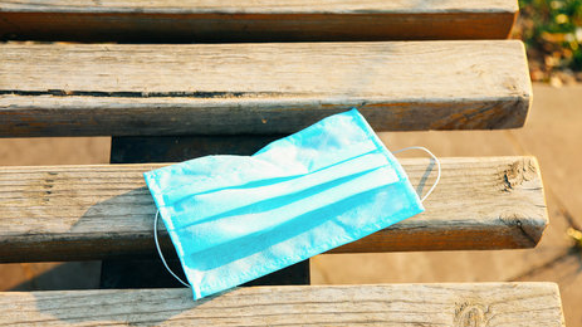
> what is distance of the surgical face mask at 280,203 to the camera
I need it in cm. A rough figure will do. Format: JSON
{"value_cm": 55}
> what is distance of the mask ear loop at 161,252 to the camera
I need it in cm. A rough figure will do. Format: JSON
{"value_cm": 54}
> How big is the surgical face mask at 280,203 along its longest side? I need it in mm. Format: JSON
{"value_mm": 167}
